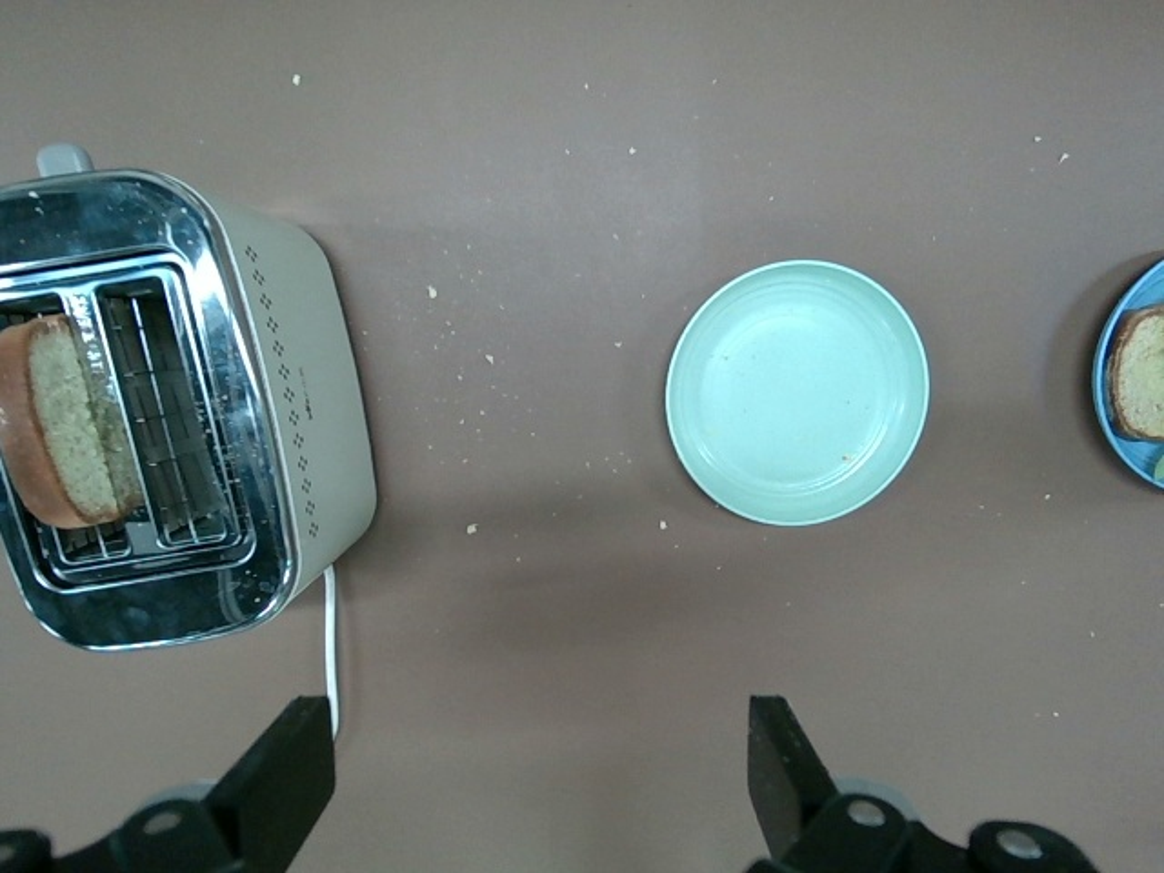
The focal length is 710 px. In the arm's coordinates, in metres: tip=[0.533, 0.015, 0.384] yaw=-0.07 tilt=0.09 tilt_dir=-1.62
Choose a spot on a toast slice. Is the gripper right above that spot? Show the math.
Toast slice: pixel (66, 450)
Spot straight below the gripper: (573, 435)
Error right in the image ≈ -0.236 m
Error up in the image ≈ 0.035 m (measured parallel to the ground, though from here the point appears below the landing spot)
Image right, in the arm's axes = (cos(yaw), sin(yaw)) = (cos(-0.07), sin(-0.07)) = (0.998, -0.070)
Image up, in the arm's axes = (-sin(yaw), cos(yaw)) = (0.070, 0.998)
Move = error right × image right + error up × image up = -0.236 × (0.998, -0.070) + 0.035 × (0.070, 0.998) = (-0.233, 0.051) m
New position = tip + move = (0.533, 0.015) + (-0.233, 0.051) = (0.300, 0.066) m
Distance to move = √((-0.233)² + 0.051²) = 0.239 m
Lined up (within 0.02 m)? 0.239 ≥ 0.02, so no
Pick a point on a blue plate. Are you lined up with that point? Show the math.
Blue plate: pixel (797, 381)
Spot straight below the gripper: (573, 435)
Error right in the image ≈ 0.173 m
Error up in the image ≈ 0.039 m
Image right, in the arm's axes = (cos(yaw), sin(yaw)) = (cos(-0.07), sin(-0.07)) = (0.998, -0.070)
Image up, in the arm's axes = (-sin(yaw), cos(yaw)) = (0.070, 0.998)
Move = error right × image right + error up × image up = 0.173 × (0.998, -0.070) + 0.039 × (0.070, 0.998) = (0.175, 0.027) m
New position = tip + move = (0.533, 0.015) + (0.175, 0.027) = (0.708, 0.042) m
Distance to move = √(0.175² + 0.027²) = 0.177 m
Lined up (within 0.02 m)? 0.177 ≥ 0.02, so no
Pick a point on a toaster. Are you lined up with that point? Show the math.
Toaster: pixel (200, 301)
Spot straight below the gripper: (573, 435)
Error right in the image ≈ -0.183 m
Error up in the image ≈ 0.103 m
Image right, in the arm's axes = (cos(yaw), sin(yaw)) = (cos(-0.07), sin(-0.07)) = (0.998, -0.070)
Image up, in the arm's axes = (-sin(yaw), cos(yaw)) = (0.070, 0.998)
Move = error right × image right + error up × image up = -0.183 × (0.998, -0.070) + 0.103 × (0.070, 0.998) = (-0.175, 0.116) m
New position = tip + move = (0.533, 0.015) + (-0.175, 0.116) = (0.358, 0.131) m
Distance to move = √((-0.175)² + 0.116²) = 0.210 m
Lined up (within 0.02 m)? 0.210 ≥ 0.02, so no
